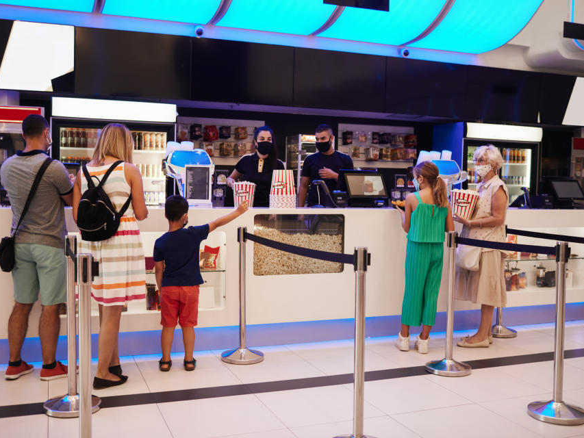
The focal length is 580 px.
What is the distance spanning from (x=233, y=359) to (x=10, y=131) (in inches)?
152

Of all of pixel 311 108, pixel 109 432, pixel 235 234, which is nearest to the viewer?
pixel 109 432

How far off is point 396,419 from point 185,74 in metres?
5.02

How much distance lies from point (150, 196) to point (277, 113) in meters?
2.31

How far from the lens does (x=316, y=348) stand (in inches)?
177

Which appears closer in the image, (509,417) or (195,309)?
(509,417)

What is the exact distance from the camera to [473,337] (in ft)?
15.2

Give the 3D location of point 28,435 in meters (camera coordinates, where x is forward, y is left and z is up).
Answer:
(2.75, 1.27, -1.04)

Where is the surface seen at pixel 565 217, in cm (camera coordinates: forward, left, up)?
(552, -260, 2)

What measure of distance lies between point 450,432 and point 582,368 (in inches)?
69.8

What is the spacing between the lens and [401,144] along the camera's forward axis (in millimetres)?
8741

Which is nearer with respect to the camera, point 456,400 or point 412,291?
point 456,400

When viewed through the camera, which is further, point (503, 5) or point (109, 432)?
point (503, 5)

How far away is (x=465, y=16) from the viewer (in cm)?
775

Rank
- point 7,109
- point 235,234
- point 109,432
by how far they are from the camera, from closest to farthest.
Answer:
point 109,432, point 235,234, point 7,109

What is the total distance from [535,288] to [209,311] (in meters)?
3.14

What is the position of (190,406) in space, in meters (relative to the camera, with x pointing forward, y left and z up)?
(3.20, 0.56, -1.04)

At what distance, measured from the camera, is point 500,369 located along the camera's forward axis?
4.03m

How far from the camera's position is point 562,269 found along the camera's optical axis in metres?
3.13

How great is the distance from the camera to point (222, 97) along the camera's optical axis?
7.00 m

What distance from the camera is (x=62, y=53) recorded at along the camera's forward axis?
249 inches

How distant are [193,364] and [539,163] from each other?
22.9 feet

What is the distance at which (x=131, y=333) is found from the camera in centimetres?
418
